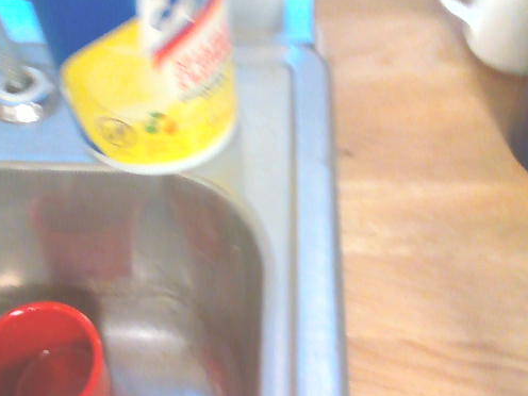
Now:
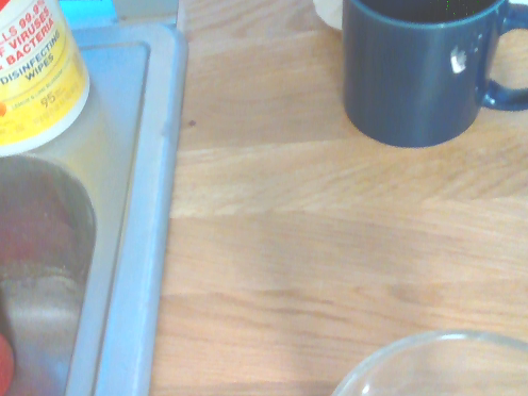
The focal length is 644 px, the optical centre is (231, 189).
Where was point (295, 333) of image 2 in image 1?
[496, 391]
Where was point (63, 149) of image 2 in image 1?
[217, 172]
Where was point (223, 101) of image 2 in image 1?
[378, 132]
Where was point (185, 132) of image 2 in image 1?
[342, 162]
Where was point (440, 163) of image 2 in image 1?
out of view
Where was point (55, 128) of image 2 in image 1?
[213, 150]
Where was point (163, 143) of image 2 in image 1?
[327, 173]
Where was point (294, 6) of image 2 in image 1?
[441, 38]
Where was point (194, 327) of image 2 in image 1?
[384, 377]
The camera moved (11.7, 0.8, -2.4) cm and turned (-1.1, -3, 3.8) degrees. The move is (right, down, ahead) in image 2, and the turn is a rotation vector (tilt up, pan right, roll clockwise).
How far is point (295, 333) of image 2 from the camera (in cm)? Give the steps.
Same point in image 1: (496, 391)
Lens distortion: small
Corrected for the turn = (496, 391) rotated by (1.1, 3, -3.8) degrees = (547, 363)
Shift in x = 547 − 295 = 252 px
Pixels from centre = 547 − 231 = 316 px
Depth = (focal length × move right − pixels from centre × move ahead) / shift = (644 × 11.7 − 316 × (-2.4)) / 252 = (7534.8 − (-758.4)) / 252 = 8293.2 / 252 = 32.9 cm
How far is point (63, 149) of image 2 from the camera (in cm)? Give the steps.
Same point in image 1: (217, 172)
Lens distortion: small
Corrected for the turn = (217, 172) rotated by (1.1, 3, -3.8) degrees = (249, 159)
Shift in x = 249 − 63 = 186 px
Pixels from centre = 249 − 231 = 18 px
Depth = (focal length × move right − pixels from centre × move ahead) / shift = (644 × 11.7 − 18 × (-2.4)) / 186 = (7534.8 − (-43.2)) / 186 = 7578 / 186 = 40.7 cm
